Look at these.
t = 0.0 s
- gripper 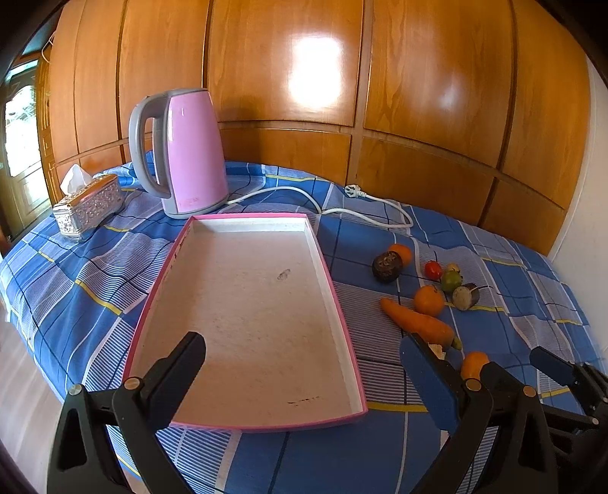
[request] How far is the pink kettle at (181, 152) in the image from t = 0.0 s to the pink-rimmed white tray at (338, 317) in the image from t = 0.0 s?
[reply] About 34.9 centimetres.
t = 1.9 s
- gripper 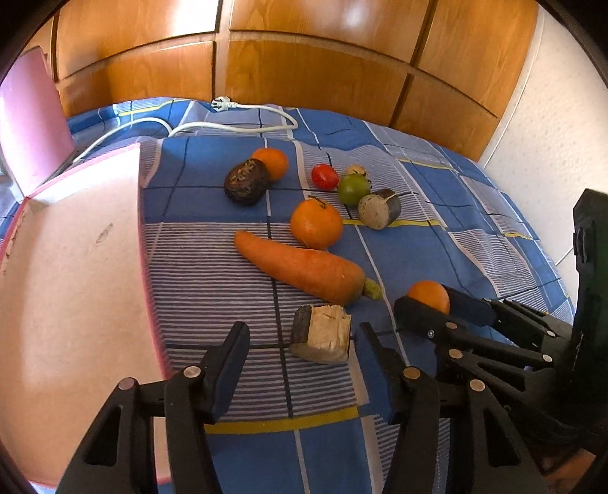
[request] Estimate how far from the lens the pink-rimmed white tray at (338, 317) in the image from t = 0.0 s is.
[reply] Maybe 20.6 centimetres.
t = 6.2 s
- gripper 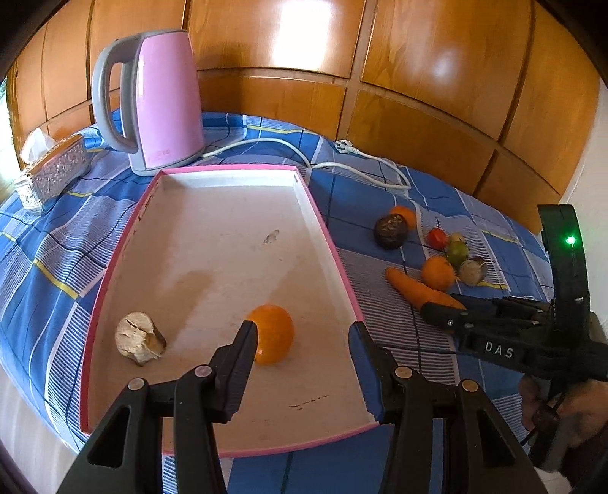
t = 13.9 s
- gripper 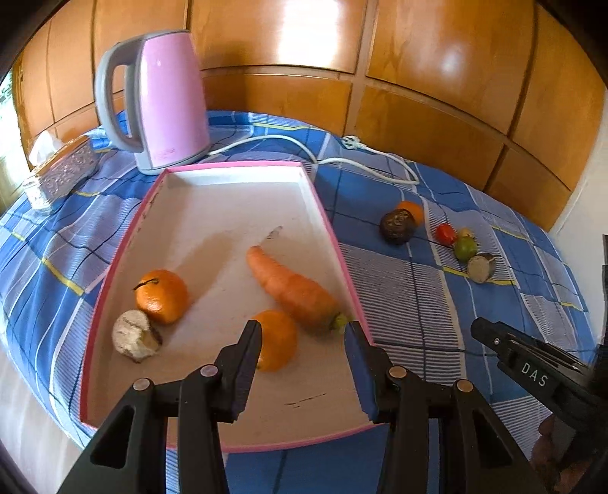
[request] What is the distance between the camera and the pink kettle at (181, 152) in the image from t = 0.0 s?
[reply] Approximately 31.8 centimetres.
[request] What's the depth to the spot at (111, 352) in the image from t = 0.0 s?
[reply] Maybe 16.5 centimetres.
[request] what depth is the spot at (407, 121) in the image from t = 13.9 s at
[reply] 38.4 centimetres.
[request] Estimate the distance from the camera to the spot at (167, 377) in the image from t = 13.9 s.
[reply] 12.3 centimetres from the camera.
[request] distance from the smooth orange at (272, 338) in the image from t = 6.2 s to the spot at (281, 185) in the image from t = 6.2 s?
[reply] Estimated: 22.0 centimetres.
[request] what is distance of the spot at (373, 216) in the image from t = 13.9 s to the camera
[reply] Close to 27.8 centimetres.
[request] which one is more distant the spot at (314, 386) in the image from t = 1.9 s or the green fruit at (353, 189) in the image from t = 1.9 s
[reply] I think the green fruit at (353, 189) in the image from t = 1.9 s.
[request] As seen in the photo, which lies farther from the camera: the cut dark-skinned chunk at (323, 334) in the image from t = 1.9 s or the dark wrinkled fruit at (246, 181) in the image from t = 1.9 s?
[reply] The dark wrinkled fruit is more distant.
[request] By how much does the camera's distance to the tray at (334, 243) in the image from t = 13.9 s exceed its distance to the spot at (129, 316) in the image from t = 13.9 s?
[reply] Around 6.5 centimetres deeper.
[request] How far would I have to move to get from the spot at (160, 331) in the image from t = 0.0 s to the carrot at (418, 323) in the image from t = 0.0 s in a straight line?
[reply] I'd say 26.2 centimetres.
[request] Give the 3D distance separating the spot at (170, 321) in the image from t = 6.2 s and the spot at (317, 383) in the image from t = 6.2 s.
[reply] I'd say 11.5 centimetres.
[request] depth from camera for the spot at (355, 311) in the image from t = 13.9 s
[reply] Roughly 15.0 centimetres from the viewpoint.
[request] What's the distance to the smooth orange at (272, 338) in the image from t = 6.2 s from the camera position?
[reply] Roughly 13.1 centimetres from the viewpoint.
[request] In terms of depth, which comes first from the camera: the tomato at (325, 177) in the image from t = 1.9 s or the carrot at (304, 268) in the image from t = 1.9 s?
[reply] The carrot is closer.
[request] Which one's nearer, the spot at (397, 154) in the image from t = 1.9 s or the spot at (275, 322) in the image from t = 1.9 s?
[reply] The closer one is the spot at (275, 322) in the image from t = 1.9 s.
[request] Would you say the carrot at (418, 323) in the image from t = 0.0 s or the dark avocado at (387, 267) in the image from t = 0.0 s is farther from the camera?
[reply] The dark avocado is the more distant one.
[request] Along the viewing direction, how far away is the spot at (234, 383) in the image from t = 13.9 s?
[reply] Somewhere near 7.1 centimetres.
